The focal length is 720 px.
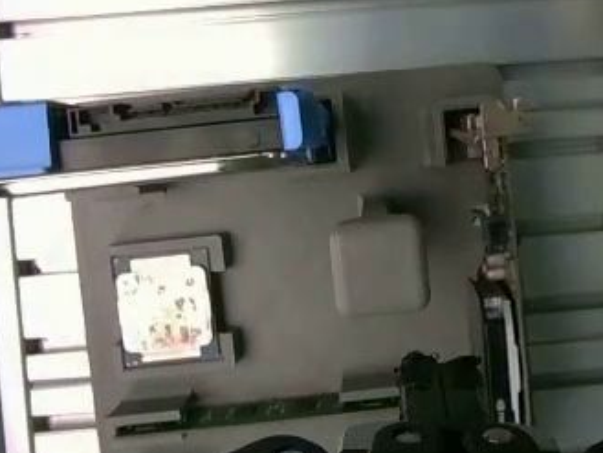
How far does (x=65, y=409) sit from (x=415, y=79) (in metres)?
0.245

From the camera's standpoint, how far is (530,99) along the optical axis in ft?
1.154

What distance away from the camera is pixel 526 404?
28.8 centimetres

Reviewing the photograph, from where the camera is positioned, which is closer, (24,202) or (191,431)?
(191,431)

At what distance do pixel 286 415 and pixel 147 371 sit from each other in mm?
71

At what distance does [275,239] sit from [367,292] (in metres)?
0.148

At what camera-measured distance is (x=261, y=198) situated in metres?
0.365

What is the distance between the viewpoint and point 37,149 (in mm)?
214

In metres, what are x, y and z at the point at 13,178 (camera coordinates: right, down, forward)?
(-0.082, -0.014, 0.219)

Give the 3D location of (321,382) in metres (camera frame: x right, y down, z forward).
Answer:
(0.011, 0.078, 0.372)

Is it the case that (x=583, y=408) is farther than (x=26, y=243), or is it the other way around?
(x=26, y=243)

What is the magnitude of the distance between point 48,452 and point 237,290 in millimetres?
131

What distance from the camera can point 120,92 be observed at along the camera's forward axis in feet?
1.233

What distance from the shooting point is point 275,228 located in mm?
366

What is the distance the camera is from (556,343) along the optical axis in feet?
1.191

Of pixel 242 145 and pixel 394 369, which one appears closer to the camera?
pixel 242 145

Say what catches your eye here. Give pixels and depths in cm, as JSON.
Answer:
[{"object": "gpu", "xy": [497, 287], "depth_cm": 29.2}]

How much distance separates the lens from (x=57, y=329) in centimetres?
39.1
